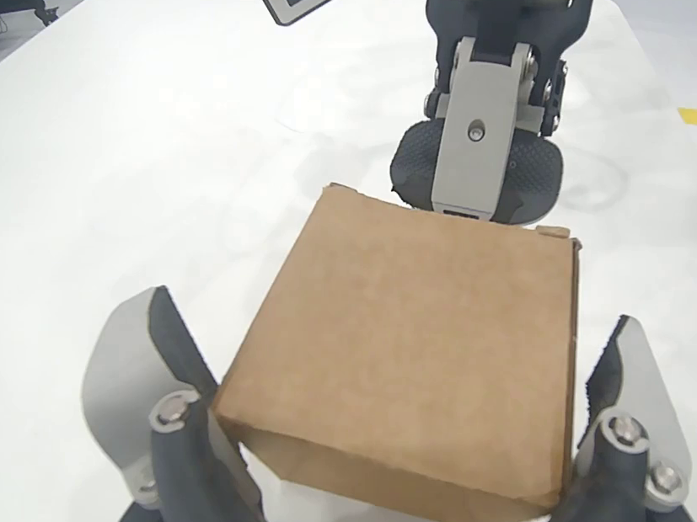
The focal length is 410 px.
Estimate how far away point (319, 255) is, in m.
0.115
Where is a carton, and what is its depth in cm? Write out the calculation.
Position in the image: (413, 341)
Edges: (249, 329), (573, 390)
Size in pixels = sqrt((573 - 249)^2 + (390 - 329)^2) = 330 px
Actual size: about 8.0 cm
Distance from the camera = focal length * actual size / size in pixels = 410 * 8.0 / 330 = 9.9 cm
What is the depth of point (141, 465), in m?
0.077
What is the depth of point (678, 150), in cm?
29.4
